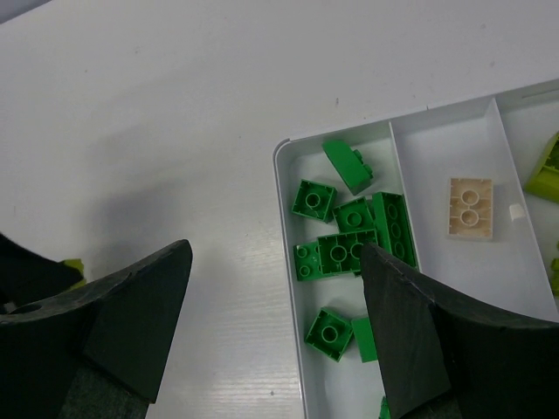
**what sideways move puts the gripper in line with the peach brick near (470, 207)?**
Best guess: 14.8 centimeters to the right.

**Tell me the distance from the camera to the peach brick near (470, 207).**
Its depth is about 26.6 centimeters.

